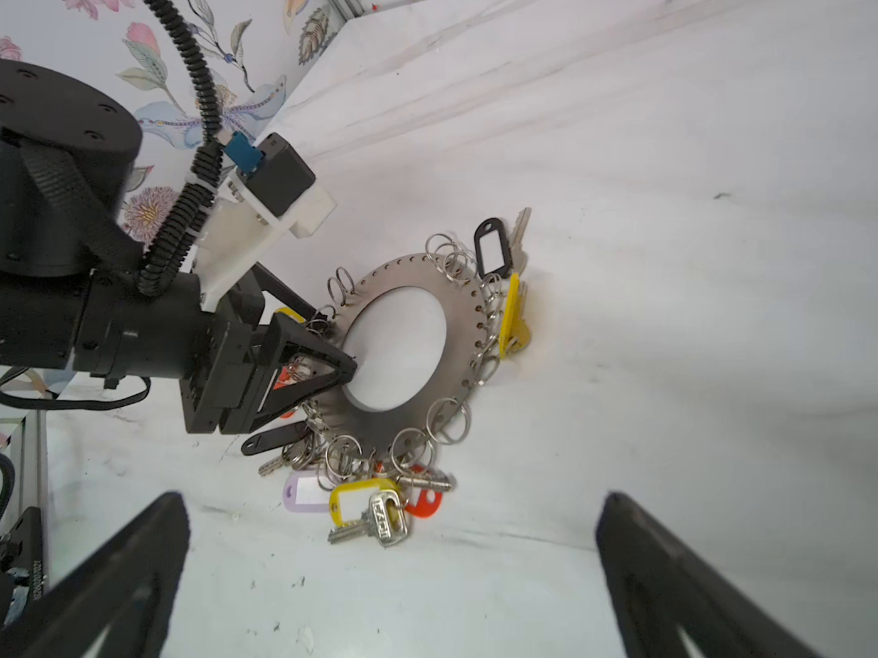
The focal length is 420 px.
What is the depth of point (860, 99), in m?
0.20
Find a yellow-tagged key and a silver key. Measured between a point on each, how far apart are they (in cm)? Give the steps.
Yellow-tagged key: at (515, 333), depth ≈ 23.4 cm
Silver key: at (519, 257), depth ≈ 26.4 cm
Gap across the image ≈ 4.2 cm
Depth gap = 26.4 - 23.4 = 3.0 cm
Straight-line distance = sqrt(gap across the image^2 + depth gap^2) = sqrt(4.2^2 + 3.0^2) = 5.2 cm
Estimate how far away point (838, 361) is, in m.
0.16
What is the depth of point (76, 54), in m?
0.54
